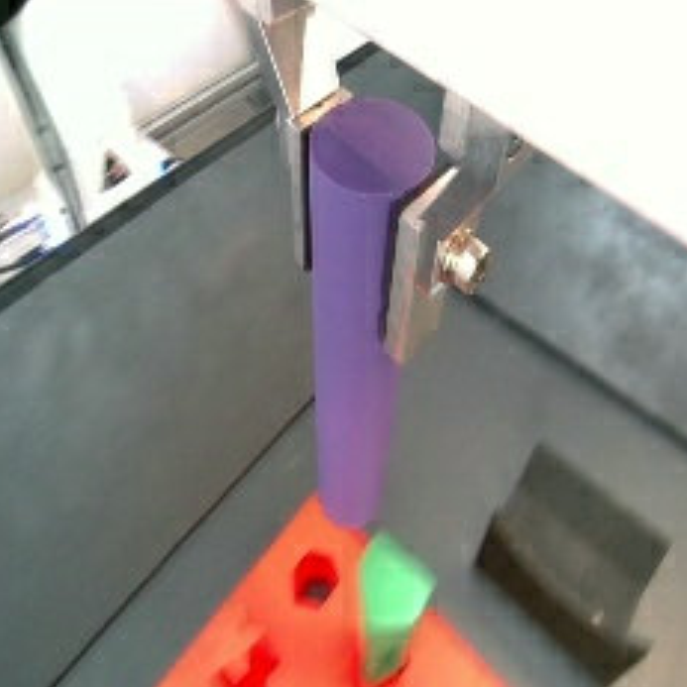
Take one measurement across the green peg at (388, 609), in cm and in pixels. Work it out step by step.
Actual size ≈ 3.2 cm
Edge pixels: (364, 609), (423, 609)
Apparent size = 423 − 364 = 59 px
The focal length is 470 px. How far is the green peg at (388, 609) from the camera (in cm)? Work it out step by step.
Distance from the camera = focal length × actual size / apparent size = 470 × 3.2 / 59 = 25.5 cm
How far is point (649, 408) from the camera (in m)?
0.48
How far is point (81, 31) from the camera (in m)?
0.53
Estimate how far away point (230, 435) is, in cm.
46.2
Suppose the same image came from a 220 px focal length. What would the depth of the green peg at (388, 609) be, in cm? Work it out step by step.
Distance from the camera = focal length × actual size / apparent size = 220 × 3.2 / 59 = 11.9 cm
